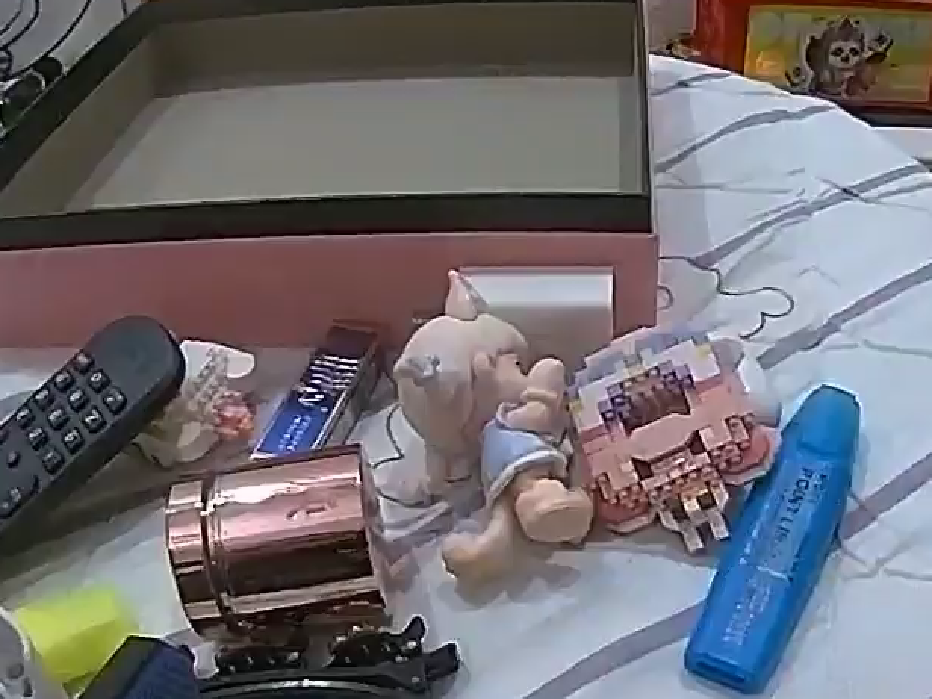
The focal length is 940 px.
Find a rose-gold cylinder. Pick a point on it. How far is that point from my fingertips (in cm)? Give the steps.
Where the fingertips would meet: at (589, 644), depth: about 12.9 cm
Rose-gold cylinder: at (267, 540), depth: about 21.7 cm
Ahead = object depth - fingertip depth = 21.7 - 12.9 = 8.8 cm
Right of the fingertips: about -7.8 cm
Down from the fingertips: about 0.1 cm
Distance = sqrt(ahead^2 + right^2 + down^2) = sqrt(8.8^2 + (-7.8)^2 + 0.1^2) = 11.8 cm
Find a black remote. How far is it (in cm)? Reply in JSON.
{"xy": [108, 391], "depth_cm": 25.7}
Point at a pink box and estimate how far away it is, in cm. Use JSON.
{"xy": [259, 165], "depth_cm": 41.7}
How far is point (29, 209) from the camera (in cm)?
36.7
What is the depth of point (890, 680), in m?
0.220
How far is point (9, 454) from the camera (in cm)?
24.9
